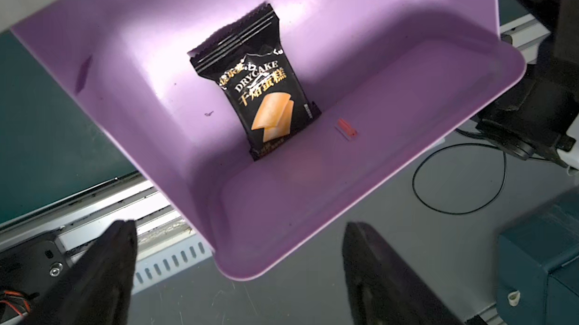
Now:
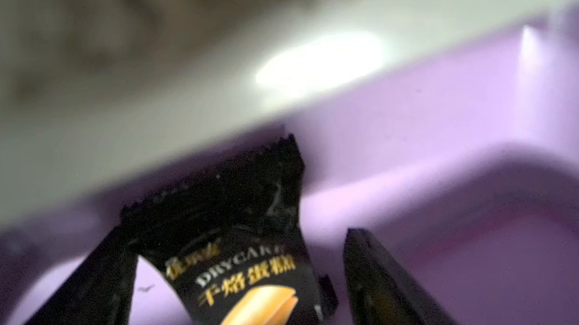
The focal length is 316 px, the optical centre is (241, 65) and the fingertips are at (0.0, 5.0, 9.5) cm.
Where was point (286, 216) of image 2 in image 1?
[275, 47]
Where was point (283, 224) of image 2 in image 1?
[274, 51]
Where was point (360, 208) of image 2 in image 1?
[319, 58]
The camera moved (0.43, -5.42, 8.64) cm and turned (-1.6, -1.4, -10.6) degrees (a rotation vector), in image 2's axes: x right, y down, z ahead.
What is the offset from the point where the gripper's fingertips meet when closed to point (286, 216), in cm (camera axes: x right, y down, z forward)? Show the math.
Same point in image 1: (275, 47)
Lens distortion: small
Corrected for the turn = (275, 47) rotated by (1.6, 1.4, 10.6) degrees = (286, 45)
Shift in y = 45 - 216 = -171 px
Pixels from centre = 45 - 65 = -20 px
Depth = (focal length · move down - pixels from centre · move ahead) / shift = (316 · (-5.42) - (-20) · 8.64) / (-171) = (-1712.72 - (-172.8)) / (-171) = -1539.92 / (-171) = 9.0 cm
Right of the camera ≈ 1.3 cm
Down from the camera ≈ 4.1 cm
Offset = (right, down, depth) - fingertips = (1.3, 4.1, 9.0) - (0.0, 5.0, 9.5) = (1.3, -0.9, -0.5) cm
Between the fingers? maybe
